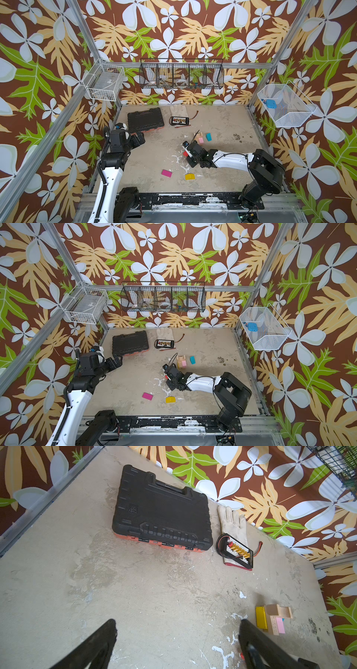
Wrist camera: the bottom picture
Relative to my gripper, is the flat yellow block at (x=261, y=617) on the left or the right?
right

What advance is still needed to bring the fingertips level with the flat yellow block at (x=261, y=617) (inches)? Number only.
8.0

